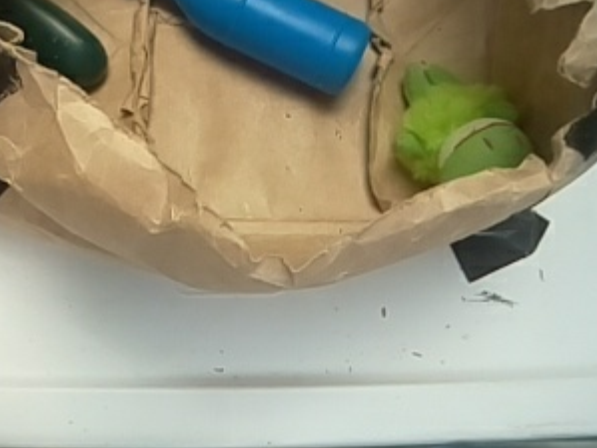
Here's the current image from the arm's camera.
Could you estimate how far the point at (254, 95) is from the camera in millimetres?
approximately 310 millimetres
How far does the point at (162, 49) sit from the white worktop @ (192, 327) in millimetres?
approximately 127 millimetres
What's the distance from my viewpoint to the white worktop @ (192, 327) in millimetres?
approximately 288 millimetres
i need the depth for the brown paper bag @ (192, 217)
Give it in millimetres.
approximately 169 millimetres
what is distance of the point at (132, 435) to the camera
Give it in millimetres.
approximately 274 millimetres
